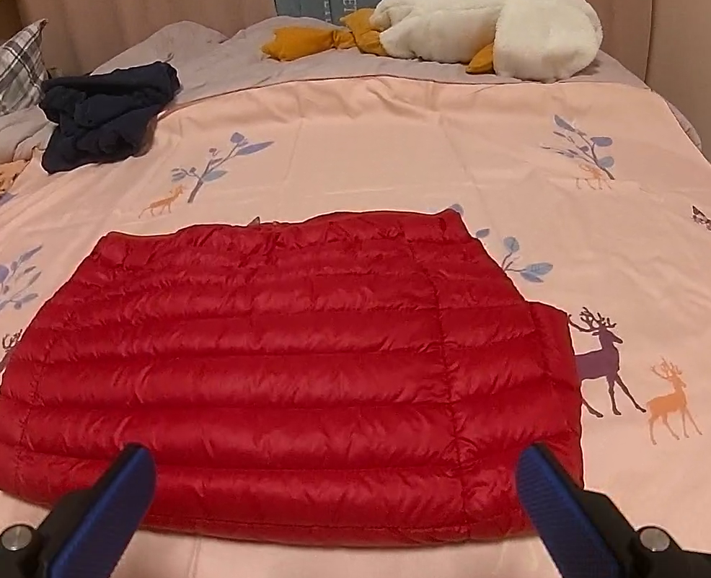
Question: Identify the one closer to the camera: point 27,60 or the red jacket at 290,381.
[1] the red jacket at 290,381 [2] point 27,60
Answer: 1

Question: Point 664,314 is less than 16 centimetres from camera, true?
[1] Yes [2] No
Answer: 2

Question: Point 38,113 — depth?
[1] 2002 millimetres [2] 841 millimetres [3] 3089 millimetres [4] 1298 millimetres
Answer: 2

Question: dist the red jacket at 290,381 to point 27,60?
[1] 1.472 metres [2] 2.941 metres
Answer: 1

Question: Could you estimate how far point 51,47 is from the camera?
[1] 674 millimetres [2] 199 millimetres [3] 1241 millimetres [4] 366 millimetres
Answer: 3

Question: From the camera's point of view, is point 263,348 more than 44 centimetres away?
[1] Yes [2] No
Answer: 2

